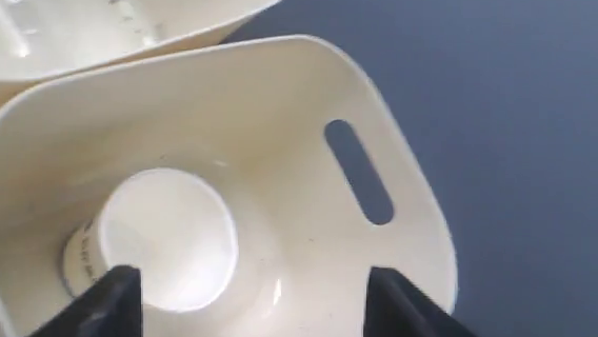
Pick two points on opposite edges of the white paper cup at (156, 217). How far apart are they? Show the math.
Actual span ~ 6.1 cm
Edges: (144, 295), (164, 169)
Span in pixels = sqrt((164 - 144)**2 + (295 - 169)**2) = 128 px
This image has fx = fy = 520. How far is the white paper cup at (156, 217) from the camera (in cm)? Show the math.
Depth = focal length * actual span / span in pixels = 520 * 6.1 / 128 = 24.8 cm
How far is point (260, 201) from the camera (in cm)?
40.2
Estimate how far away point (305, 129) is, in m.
0.356
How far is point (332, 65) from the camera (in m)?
0.314
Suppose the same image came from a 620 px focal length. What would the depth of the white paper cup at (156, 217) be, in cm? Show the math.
Depth = focal length * actual span / span in pixels = 620 * 6.1 / 128 = 29.5 cm
